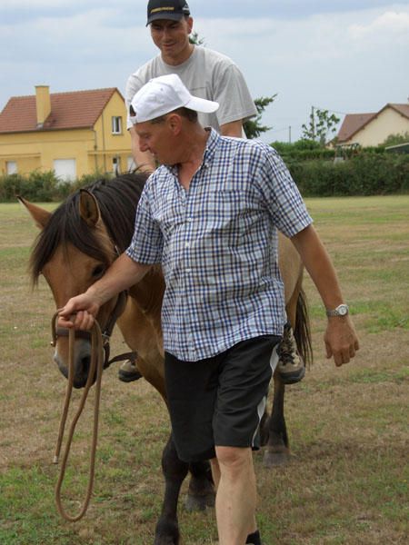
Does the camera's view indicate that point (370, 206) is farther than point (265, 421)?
Yes

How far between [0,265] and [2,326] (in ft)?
21.6

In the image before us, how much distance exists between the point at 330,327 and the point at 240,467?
69cm

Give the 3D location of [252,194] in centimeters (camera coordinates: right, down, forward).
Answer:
(19, -31, 346)

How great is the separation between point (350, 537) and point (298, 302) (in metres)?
2.29

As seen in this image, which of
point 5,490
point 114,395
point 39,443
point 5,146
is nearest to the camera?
point 5,490

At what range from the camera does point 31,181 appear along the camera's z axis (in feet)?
159

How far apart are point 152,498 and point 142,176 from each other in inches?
70.8

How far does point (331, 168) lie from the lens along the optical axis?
4653cm

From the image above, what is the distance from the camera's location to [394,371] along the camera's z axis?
7.59 m

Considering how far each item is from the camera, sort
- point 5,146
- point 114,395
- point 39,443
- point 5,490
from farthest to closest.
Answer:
point 5,146 > point 114,395 > point 39,443 > point 5,490

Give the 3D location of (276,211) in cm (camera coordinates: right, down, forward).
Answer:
(29, -25, 351)

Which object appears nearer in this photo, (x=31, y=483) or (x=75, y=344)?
(x=75, y=344)

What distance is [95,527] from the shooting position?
4.52m

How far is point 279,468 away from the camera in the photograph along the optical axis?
5.45 meters

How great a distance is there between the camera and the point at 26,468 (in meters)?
5.45

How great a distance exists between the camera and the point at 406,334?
30.1ft

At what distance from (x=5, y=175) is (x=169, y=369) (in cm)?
4885

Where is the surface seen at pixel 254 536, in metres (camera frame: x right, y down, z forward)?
(0.22, 1.15, 3.80)

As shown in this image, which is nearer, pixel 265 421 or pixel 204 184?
pixel 204 184

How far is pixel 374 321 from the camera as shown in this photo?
9.91m

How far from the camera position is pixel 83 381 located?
3834 mm

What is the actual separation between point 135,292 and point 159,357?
1.35ft
